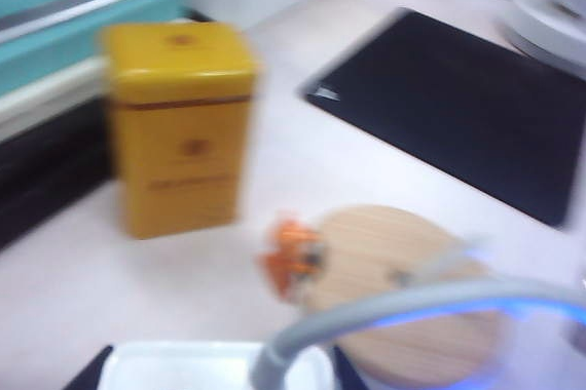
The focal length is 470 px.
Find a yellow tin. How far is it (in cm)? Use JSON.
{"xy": [181, 78], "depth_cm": 24.7}
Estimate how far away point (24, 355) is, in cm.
25.8
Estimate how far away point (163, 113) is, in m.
0.257
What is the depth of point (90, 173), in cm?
34.2
